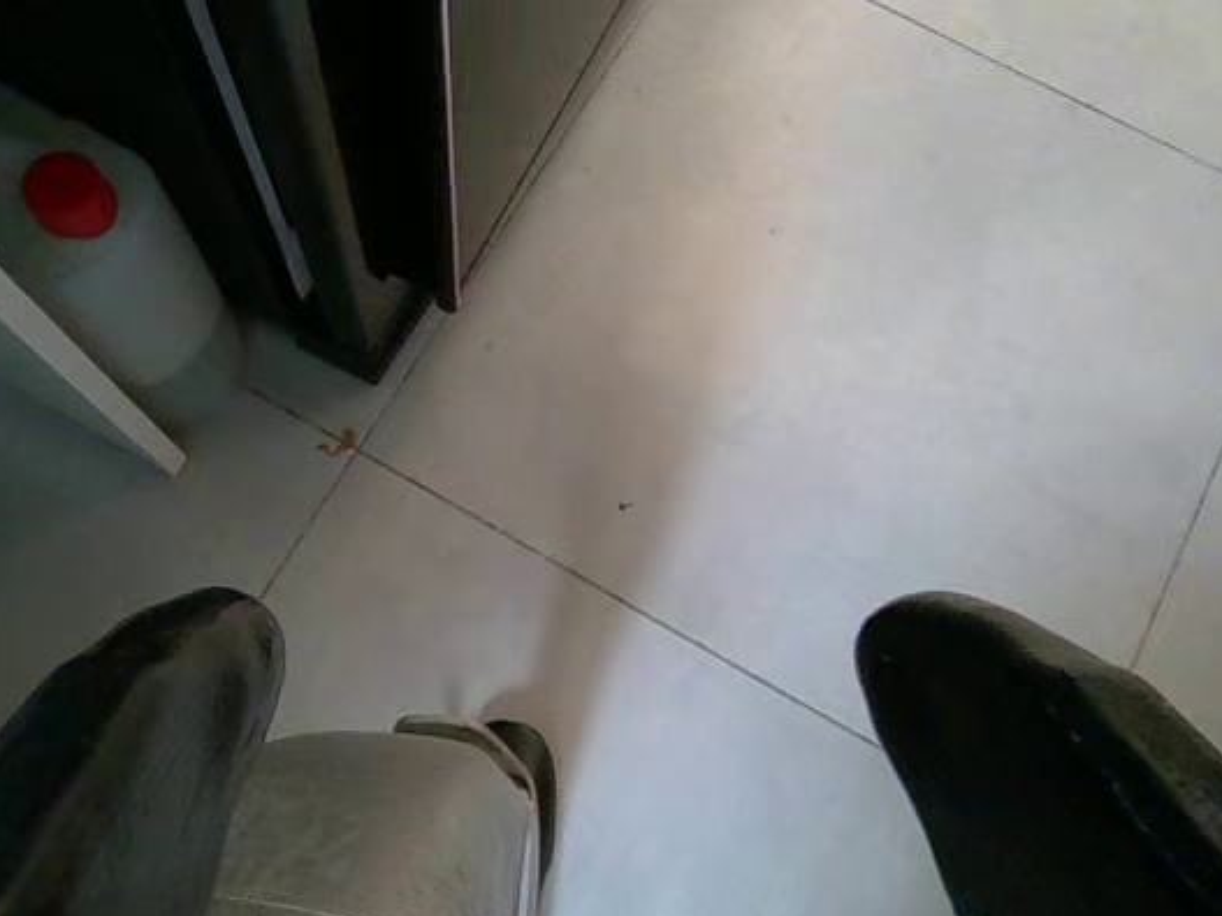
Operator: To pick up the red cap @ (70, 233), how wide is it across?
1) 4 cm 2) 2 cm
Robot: 1
